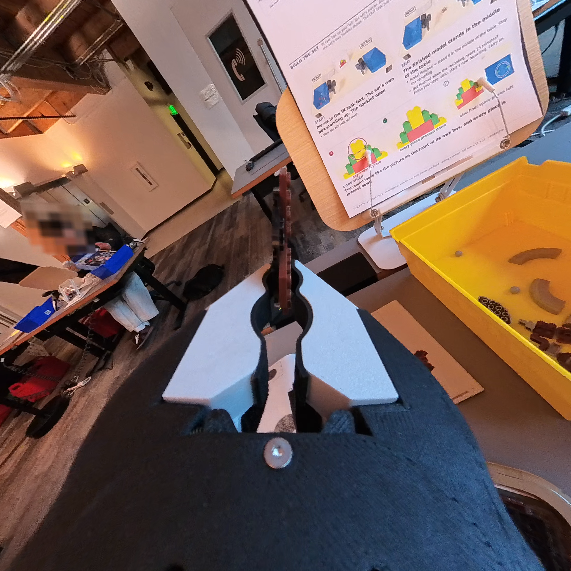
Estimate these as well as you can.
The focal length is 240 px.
Of the surface at (344, 63) and the surface at (423, 243), the camera is closer to the surface at (344, 63).
Seen from the camera, the reddish-brown studded lego plate assembly at (285, 244) lies at a depth of 11.1 centimeters.
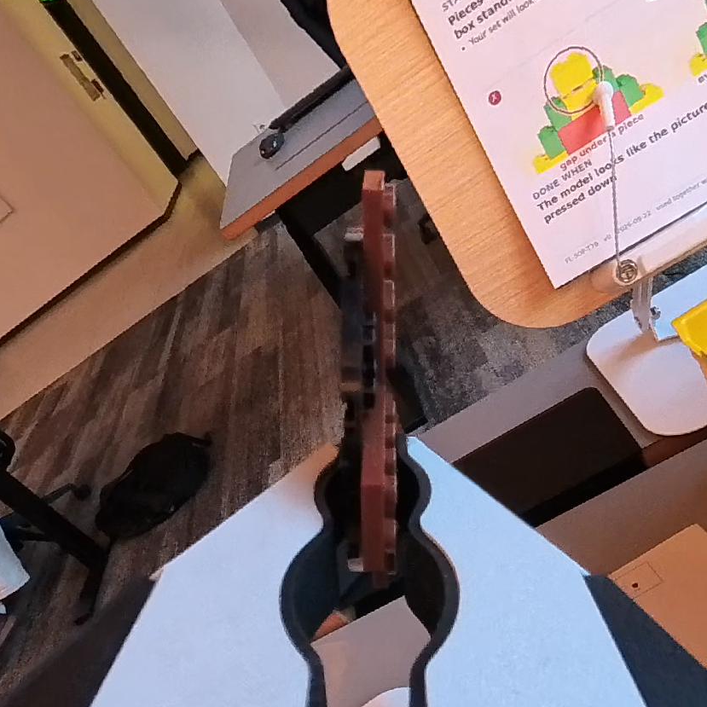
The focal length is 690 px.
Of the surface at (128, 364) and the surface at (102, 686), the camera is closer to the surface at (102, 686).
Seen from the camera, the brown plate assembly at (375, 364) lies at a depth of 11.2 centimeters.
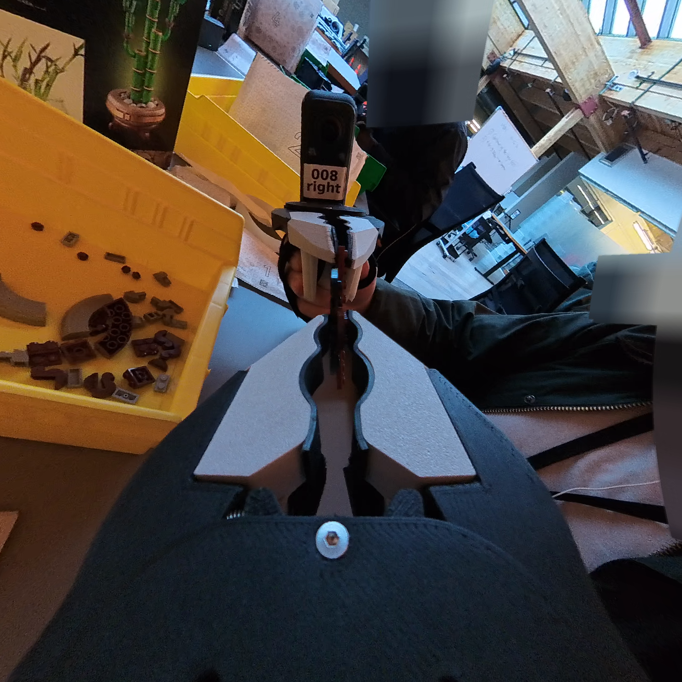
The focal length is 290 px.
Of the surface at (524, 171) and the lego box at (140, 74), the camera is closer to the lego box at (140, 74).
Seen from the camera, the grey table at (251, 324) lies at a depth of 34.6 centimeters.
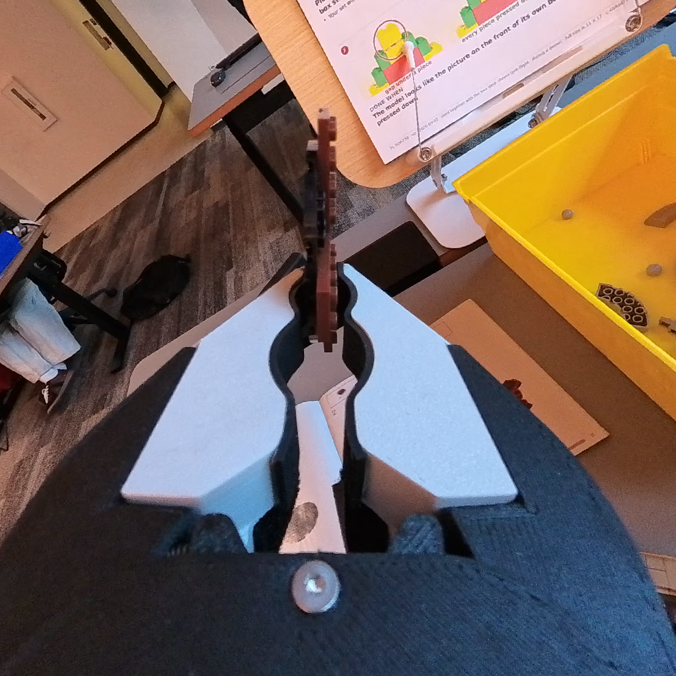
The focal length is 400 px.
Of the tabletop at (658, 496) and the open booklet at (517, 377), the camera is closer to the tabletop.
Seen from the camera, the surface at (212, 448) lies at a depth of 7.3 centimeters.
